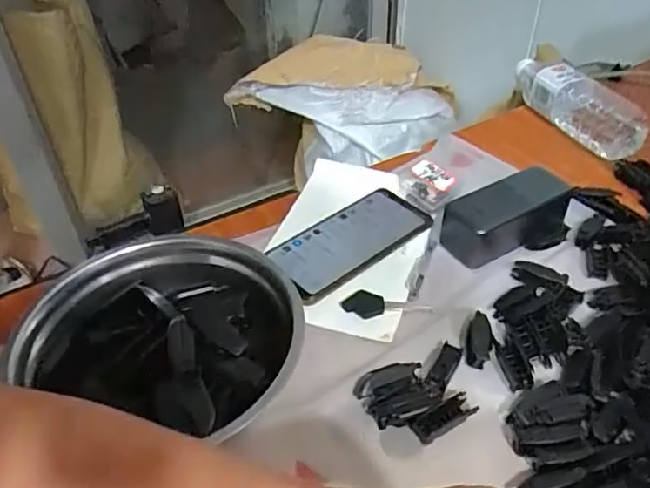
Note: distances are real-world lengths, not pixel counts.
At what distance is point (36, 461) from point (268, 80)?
105.3cm

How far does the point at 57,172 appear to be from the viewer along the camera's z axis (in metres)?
1.236

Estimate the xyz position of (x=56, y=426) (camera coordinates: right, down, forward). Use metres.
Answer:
(-0.127, 0.086, 0.269)

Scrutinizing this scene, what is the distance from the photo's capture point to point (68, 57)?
3.697 feet

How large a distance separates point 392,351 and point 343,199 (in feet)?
0.622

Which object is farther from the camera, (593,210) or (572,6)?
(572,6)

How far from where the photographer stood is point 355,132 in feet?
3.819

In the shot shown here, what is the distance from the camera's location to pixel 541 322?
45.8cm

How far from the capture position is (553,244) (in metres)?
0.538

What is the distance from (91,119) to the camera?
122.7 cm

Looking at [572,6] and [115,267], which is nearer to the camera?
[115,267]

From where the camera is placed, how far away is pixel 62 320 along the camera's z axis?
1.465 feet

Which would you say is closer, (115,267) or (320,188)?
(115,267)

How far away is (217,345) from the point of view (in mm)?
402

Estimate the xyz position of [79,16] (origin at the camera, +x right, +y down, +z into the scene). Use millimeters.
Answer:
(-480, -444, 1111)

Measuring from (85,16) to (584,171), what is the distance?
1.025 metres

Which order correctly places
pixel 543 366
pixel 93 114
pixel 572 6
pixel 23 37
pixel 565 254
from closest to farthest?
pixel 543 366 → pixel 565 254 → pixel 23 37 → pixel 93 114 → pixel 572 6

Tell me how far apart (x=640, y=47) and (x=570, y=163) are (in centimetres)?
47.9

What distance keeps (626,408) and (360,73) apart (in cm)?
90.0

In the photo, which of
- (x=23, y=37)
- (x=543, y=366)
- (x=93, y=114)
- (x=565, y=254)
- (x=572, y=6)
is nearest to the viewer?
(x=543, y=366)

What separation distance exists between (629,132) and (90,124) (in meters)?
1.062

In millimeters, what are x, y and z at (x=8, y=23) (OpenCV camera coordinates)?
(-559, -389, 1009)

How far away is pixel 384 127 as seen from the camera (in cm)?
116.9
